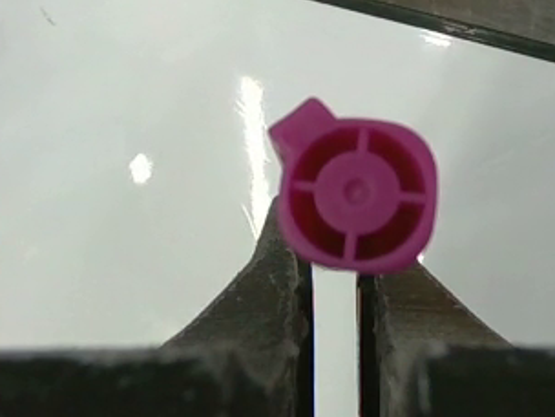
(1) Estimate the camera's range to the magenta marker. Use mm. Use a full sentence.
Solution: From the look of it, the magenta marker is 80 millimetres from the camera.
(2) will need to grip the magenta marker, how wide is it
Use mm. Use a full sentence.
Solution: From the image, the width of the magenta marker is estimated at 17 millimetres.
